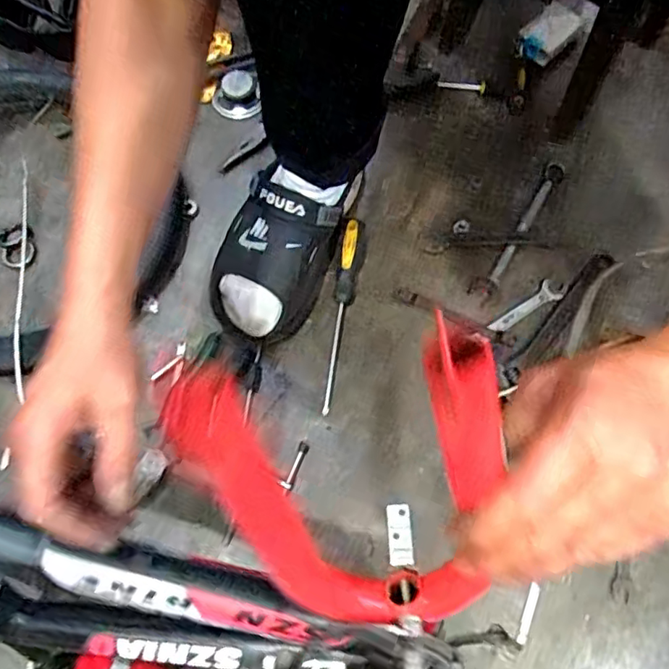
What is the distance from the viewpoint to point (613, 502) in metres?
0.254

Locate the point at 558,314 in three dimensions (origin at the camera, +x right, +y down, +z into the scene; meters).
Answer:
(0.252, -0.023, 0.630)

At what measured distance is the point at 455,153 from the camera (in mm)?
704

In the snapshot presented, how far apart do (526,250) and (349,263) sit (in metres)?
0.212

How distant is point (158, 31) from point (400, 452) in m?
0.436

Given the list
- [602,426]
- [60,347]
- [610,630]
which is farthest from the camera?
[610,630]

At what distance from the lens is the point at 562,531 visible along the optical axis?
266 millimetres

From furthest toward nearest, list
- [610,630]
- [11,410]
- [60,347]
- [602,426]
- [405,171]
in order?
1. [405,171]
2. [11,410]
3. [610,630]
4. [60,347]
5. [602,426]

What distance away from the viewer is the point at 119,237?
371 mm

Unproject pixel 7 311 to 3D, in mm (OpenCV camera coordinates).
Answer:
(-378, -27, 658)

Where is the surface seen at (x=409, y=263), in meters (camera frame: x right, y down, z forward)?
(0.087, -0.083, 0.652)

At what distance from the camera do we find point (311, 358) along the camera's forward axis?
2.045 feet

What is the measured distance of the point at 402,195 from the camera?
682mm

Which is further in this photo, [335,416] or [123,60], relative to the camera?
[335,416]

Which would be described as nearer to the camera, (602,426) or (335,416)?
(602,426)

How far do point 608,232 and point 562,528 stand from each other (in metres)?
0.510

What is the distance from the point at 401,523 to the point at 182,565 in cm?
15.1

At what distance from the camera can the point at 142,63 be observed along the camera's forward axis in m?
0.373

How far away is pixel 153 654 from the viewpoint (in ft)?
1.457

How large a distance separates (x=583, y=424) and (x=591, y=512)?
0.042 meters

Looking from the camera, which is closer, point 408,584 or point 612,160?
point 408,584

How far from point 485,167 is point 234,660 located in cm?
58.3

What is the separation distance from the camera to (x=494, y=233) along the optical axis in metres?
0.664
